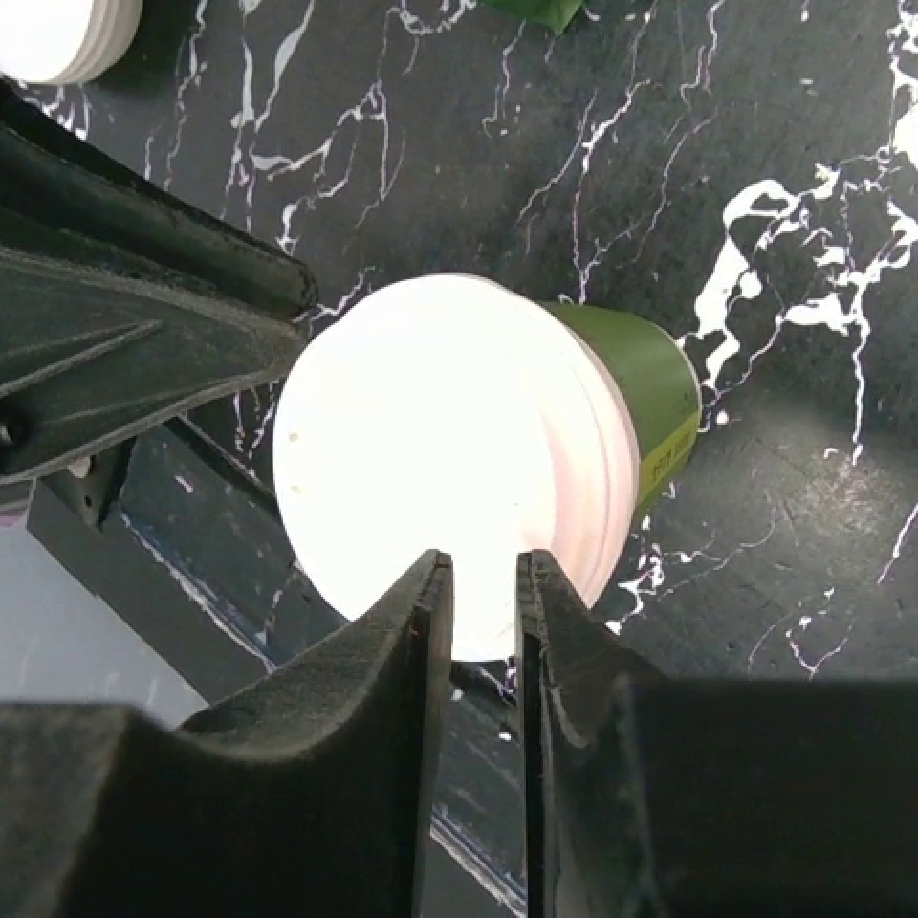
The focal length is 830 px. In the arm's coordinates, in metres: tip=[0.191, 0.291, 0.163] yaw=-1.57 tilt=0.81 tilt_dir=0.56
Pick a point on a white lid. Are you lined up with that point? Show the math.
White lid: pixel (456, 448)
Where the gripper would land if lowered vertically: (548, 526)
Gap right in the image ≈ -0.021 m
Gap up in the image ≈ 0.015 m
Image right, in the arm's axes = (cos(yaw), sin(yaw)) = (cos(-1.57), sin(-1.57)) = (0.001, -1.000)
Image up, in the arm's axes = (-sin(yaw), cos(yaw)) = (1.000, 0.001)
Move = gap right * image right + gap up * image up = -0.021 * (0.001, -1.000) + 0.015 * (1.000, 0.001) = (0.015, 0.021) m
Goal = tip + move = (0.191, 0.291) + (0.015, 0.021) = (0.206, 0.312) m
Distance to move = sqrt(0.015^2 + 0.021^2) = 0.026 m
Lined up (within 0.02 m)? 0.026 >= 0.02, so no
